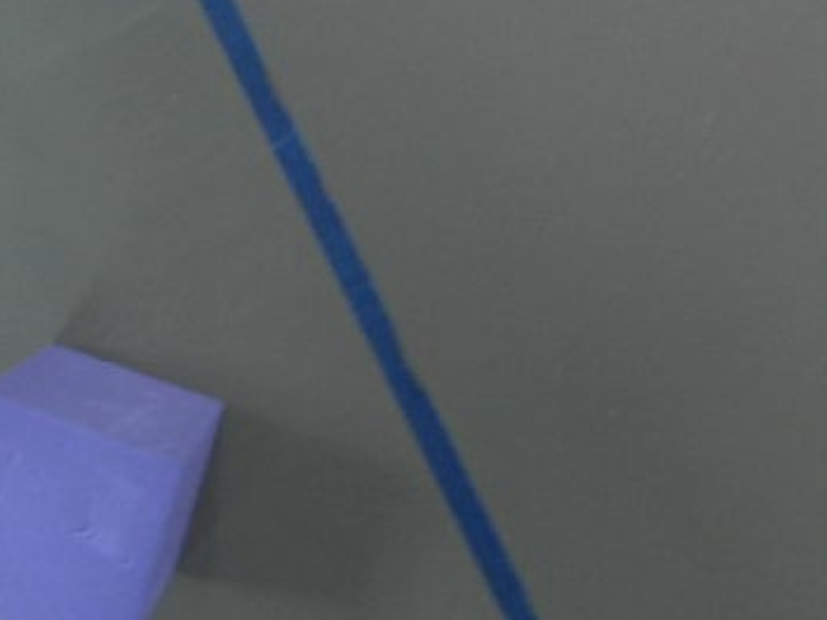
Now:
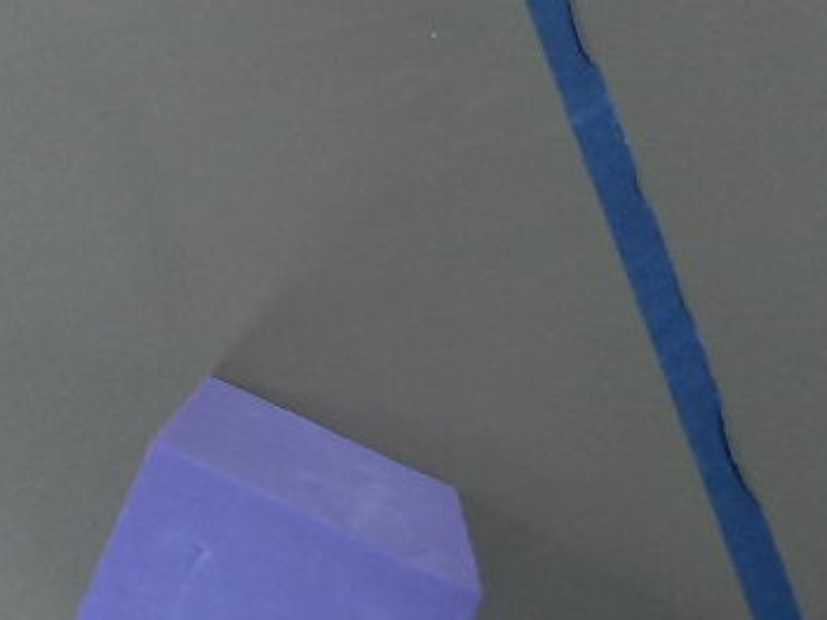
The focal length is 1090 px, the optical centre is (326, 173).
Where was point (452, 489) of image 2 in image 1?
[218, 403]
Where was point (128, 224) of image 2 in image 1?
out of view
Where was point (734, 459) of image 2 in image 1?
[405, 364]
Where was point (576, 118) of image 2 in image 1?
[276, 145]
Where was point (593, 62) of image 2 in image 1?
[283, 105]
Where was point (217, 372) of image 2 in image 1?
[57, 340]
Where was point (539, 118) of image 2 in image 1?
[251, 147]
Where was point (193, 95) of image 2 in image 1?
[19, 154]
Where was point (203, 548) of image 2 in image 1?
[14, 453]
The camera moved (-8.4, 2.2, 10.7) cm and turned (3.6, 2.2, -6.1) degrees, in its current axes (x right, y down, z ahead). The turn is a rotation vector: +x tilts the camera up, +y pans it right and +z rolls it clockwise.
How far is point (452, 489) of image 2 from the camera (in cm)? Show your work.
In image 1: (218, 403)
Lens distortion: small
With the camera's turn undone = (218, 403) rotated by (-3.6, -2.2, 6.1) degrees = (146, 461)
Disparity in x = 146 − 452 = -306 px
Pixels from centre = 146 − 326 = -180 px
Depth = (focal length × move right − pixels from centre × move ahead) / disparity = (1090 × (-8.4) − (-180) × 10.7) / (-306) = (-9156 − (-1926)) / (-306) = -7230 / (-306) = 23.6 cm
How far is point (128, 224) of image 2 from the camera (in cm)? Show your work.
In image 1: out of view, so can't triangulate
Estimated depth ≈ 24.5 cm
